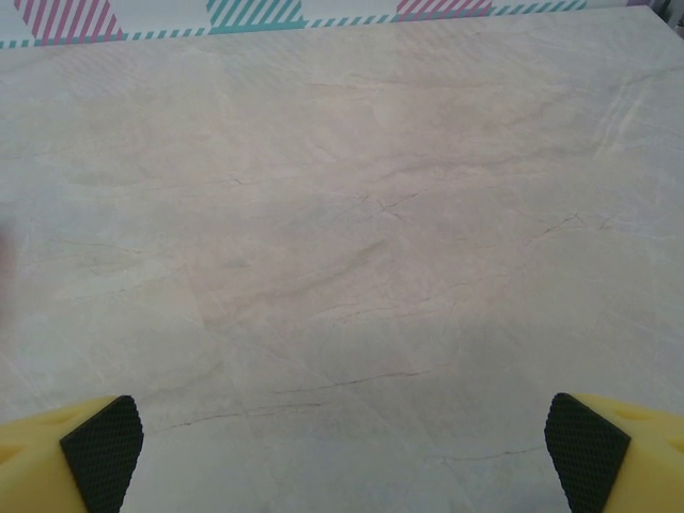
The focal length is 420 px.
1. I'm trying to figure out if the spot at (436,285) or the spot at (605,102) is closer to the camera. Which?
spot at (436,285)
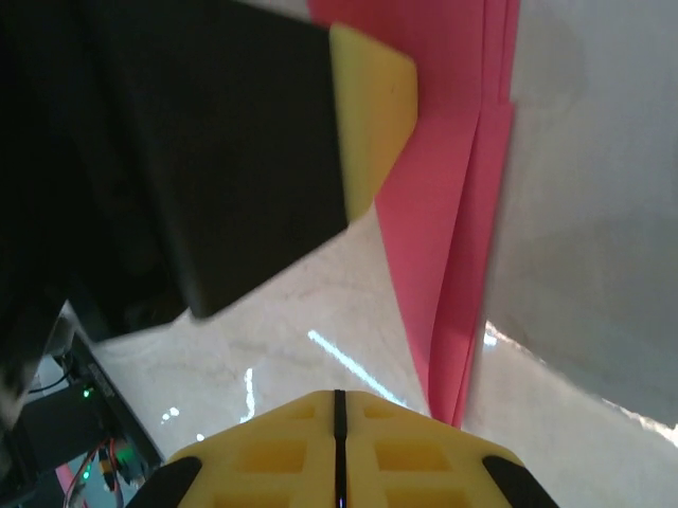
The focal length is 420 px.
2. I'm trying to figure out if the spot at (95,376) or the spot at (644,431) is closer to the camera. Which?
spot at (644,431)
